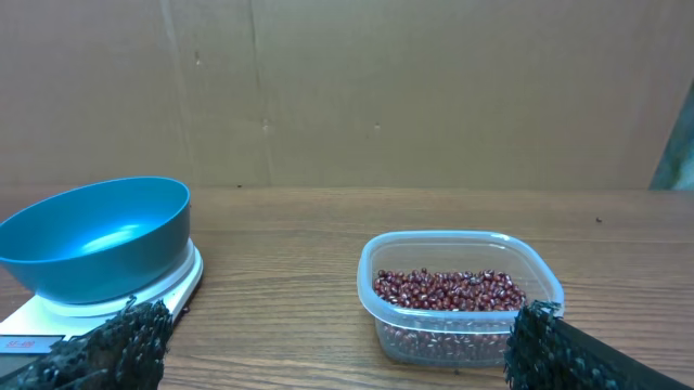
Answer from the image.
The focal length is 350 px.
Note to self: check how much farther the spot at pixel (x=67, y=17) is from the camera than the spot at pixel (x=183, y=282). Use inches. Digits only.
7.2
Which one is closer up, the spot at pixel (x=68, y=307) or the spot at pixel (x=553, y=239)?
spot at pixel (x=68, y=307)
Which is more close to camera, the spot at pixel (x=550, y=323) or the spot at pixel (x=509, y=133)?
spot at pixel (x=550, y=323)
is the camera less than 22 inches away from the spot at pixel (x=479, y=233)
yes
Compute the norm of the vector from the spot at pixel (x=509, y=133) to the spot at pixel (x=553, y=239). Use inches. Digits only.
7.6
